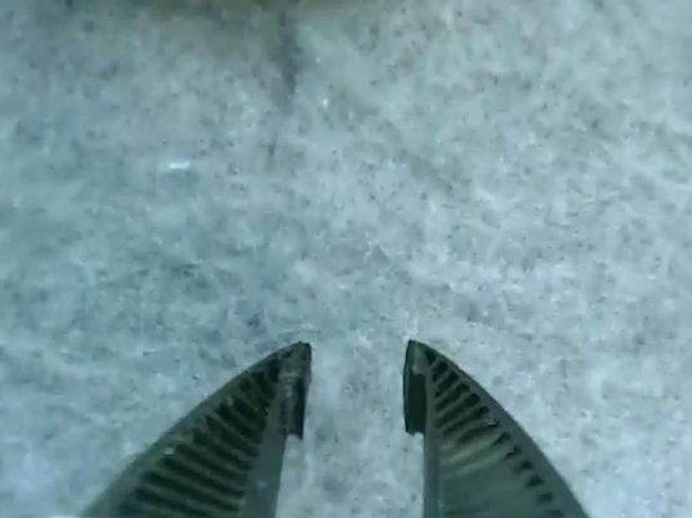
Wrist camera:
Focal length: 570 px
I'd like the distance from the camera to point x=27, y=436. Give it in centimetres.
Around 12.7 centimetres.

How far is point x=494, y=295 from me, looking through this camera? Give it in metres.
Around 0.137 metres.

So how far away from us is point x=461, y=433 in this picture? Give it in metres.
Around 0.102 metres.

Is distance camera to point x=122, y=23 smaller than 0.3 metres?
Yep.

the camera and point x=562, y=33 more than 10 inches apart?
Nope.

